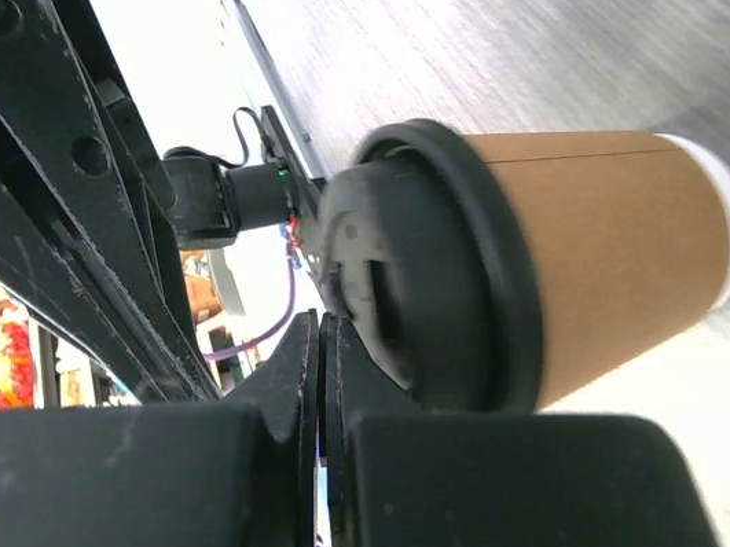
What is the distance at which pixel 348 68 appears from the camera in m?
0.369

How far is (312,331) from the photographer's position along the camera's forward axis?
124mm

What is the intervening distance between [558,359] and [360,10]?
28.4 cm

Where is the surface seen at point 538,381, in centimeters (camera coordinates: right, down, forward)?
(3.6, 2.3, 11.6)

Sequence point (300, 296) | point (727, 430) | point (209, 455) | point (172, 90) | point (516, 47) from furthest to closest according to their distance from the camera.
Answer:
point (172, 90)
point (300, 296)
point (516, 47)
point (727, 430)
point (209, 455)

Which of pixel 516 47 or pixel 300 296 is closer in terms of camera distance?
pixel 516 47

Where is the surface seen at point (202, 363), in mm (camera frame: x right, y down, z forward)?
(-44, 24, 143)

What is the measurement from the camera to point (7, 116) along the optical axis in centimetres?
10.8

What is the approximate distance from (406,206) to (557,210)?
0.113 ft

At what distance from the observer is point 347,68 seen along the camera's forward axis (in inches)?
14.53

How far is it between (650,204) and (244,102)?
619mm

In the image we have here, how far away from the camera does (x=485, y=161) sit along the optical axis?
0.119 metres

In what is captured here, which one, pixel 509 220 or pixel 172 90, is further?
pixel 172 90

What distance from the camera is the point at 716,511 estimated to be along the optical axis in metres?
0.186

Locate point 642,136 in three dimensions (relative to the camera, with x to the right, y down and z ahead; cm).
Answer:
(8.1, -4.0, 15.9)

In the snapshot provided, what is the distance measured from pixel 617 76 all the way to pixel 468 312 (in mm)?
117

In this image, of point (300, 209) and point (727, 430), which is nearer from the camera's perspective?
point (727, 430)

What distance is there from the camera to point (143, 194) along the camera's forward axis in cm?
16.2

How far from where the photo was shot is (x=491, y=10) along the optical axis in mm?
225

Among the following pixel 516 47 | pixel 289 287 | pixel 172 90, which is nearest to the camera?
pixel 516 47

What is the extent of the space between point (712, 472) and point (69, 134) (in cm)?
21.5

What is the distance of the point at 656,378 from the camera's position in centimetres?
19.5

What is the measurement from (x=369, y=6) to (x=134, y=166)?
0.721 feet
